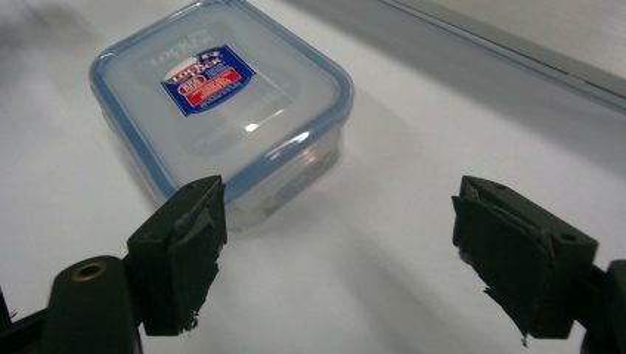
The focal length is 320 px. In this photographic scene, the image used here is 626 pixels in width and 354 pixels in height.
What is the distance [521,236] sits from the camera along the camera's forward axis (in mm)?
70

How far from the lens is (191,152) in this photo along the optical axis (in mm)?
127

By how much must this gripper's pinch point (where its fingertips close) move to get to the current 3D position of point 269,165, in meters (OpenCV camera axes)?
(-0.025, -0.011, 0.010)

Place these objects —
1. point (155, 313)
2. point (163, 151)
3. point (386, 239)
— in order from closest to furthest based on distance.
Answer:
point (155, 313) < point (163, 151) < point (386, 239)

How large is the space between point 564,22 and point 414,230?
0.158 m

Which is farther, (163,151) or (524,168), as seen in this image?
(524,168)

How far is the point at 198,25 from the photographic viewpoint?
0.555 feet

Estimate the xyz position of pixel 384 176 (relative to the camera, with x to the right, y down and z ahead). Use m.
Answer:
(0.038, 0.000, 0.170)

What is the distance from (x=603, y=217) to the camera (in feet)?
0.478

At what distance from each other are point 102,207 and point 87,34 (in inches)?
7.04

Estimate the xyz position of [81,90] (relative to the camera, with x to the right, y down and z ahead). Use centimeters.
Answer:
(-17.0, -6.3, 23.5)

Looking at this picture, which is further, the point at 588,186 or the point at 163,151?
the point at 588,186

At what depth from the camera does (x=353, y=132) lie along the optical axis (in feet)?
0.611

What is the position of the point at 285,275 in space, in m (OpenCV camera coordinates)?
(-0.013, 0.046, 0.150)

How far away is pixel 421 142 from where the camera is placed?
0.177 meters

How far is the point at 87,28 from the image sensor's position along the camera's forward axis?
27.4cm

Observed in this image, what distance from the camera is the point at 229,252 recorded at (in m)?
0.158

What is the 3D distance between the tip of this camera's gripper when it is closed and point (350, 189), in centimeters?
5.7

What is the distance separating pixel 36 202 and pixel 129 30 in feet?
0.523

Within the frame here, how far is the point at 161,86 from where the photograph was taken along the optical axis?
0.486 feet

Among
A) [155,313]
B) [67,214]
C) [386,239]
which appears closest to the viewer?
[155,313]

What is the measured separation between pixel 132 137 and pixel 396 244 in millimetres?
127

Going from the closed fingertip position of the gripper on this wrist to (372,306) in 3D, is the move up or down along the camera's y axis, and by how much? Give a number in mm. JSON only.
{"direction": "down", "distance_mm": 50}

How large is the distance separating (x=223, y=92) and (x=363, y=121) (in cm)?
8.5

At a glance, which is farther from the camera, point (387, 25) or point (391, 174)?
point (387, 25)

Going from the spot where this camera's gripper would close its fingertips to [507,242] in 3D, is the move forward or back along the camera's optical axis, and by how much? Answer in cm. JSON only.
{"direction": "back", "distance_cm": 3.8}

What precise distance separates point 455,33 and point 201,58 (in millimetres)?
165
